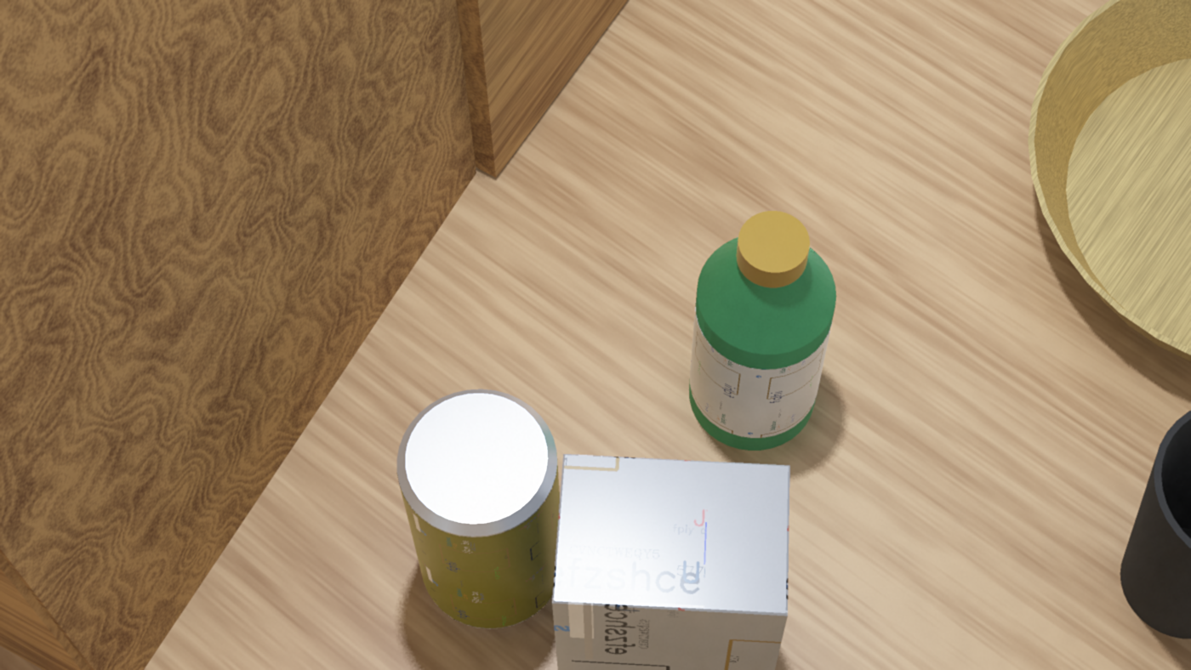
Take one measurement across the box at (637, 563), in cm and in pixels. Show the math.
Physical span ≈ 8.7 cm
Edge pixels: (556, 561), (788, 568)
Apparent span = √((788 − 556)² + (568 − 561)²) = 232 px
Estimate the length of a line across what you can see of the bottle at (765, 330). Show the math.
Physical span ≈ 5.9 cm
Edge pixels: (694, 323), (828, 337)
Apparent span = √((828 − 694)² + (337 − 323)²) = 135 px
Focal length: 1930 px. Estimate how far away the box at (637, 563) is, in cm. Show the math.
Distance from the camera = focal length × physical span / apparent span = 1930 × 8.7 / 232 = 72.4 cm
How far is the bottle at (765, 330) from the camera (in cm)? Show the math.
Distance from the camera = focal length × physical span / apparent span = 1930 × 5.9 / 135 = 84.3 cm
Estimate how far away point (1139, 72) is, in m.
1.016
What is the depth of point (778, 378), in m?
0.855
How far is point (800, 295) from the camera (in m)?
0.823
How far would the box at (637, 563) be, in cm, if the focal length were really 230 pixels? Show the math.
Distance from the camera = focal length × physical span / apparent span = 230 × 8.7 / 232 = 8.6 cm
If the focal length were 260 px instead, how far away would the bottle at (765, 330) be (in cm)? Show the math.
Distance from the camera = focal length × physical span / apparent span = 260 × 5.9 / 135 = 11.4 cm
